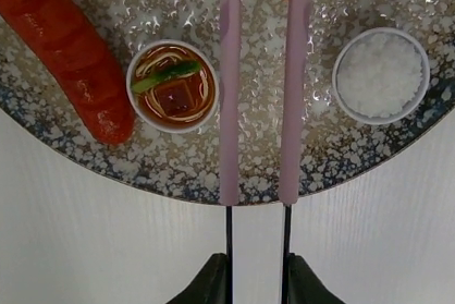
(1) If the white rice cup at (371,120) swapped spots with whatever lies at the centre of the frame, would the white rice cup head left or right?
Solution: left
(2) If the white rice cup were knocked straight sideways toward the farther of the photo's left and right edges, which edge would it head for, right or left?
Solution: left
